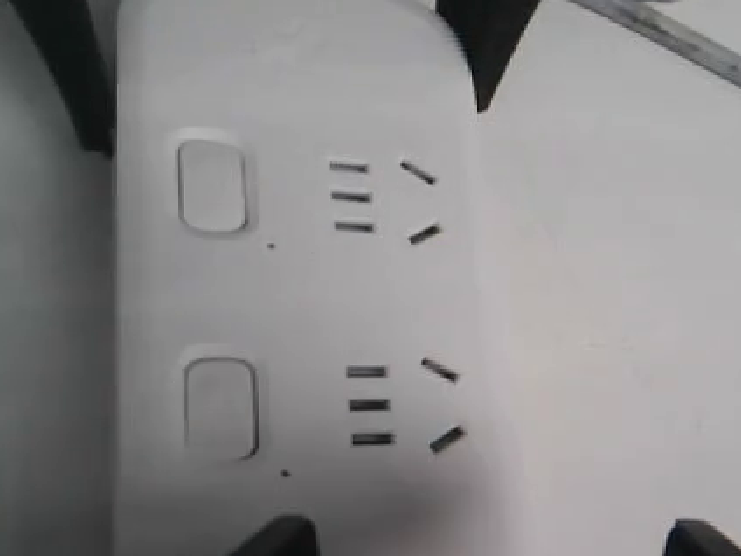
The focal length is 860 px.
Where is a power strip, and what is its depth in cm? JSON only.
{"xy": [304, 366], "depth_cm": 15.5}
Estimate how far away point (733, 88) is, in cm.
26.3
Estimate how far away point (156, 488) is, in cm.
13.9
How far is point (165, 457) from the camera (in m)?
0.141
